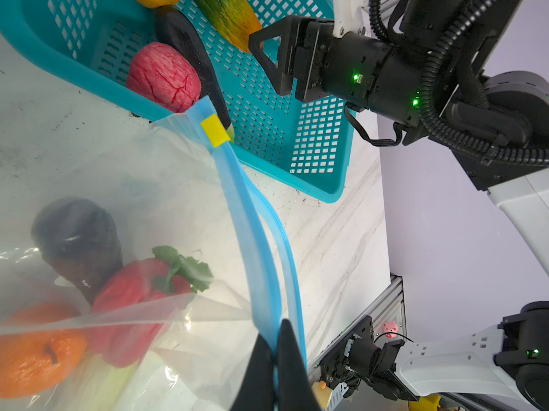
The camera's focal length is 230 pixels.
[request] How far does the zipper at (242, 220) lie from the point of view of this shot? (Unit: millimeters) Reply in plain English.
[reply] In camera coordinates, the zipper at (242, 220) has a depth of 98 mm.
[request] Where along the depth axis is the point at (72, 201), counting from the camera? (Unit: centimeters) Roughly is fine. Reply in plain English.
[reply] The point at (72, 201) has a depth from the camera of 23 cm.
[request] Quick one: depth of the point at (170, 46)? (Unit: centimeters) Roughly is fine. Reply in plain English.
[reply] The distance from the camera to the point at (170, 46) is 23 cm.
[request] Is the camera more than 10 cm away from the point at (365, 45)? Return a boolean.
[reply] true
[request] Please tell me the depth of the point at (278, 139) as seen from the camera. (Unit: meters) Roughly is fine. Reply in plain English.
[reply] The point at (278, 139) has a depth from the camera of 0.39 m.
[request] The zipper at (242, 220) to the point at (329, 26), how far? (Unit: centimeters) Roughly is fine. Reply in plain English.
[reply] The distance of the zipper at (242, 220) from the point at (329, 26) is about 21 cm.
